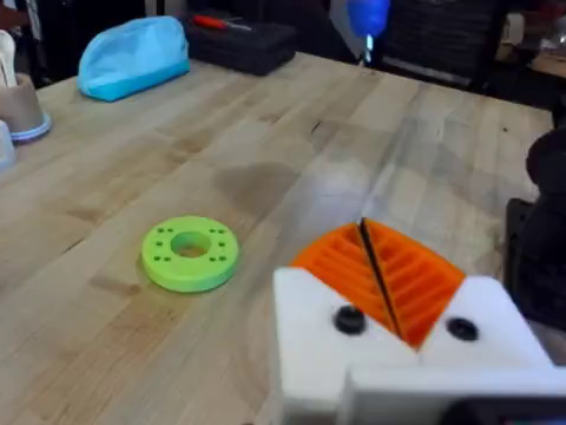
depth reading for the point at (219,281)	37.5 cm.
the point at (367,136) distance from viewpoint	66.7 cm.
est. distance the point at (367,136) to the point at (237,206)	28.1 cm.
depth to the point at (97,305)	34.5 cm.
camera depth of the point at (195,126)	62.3 cm.
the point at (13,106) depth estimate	50.3 cm.
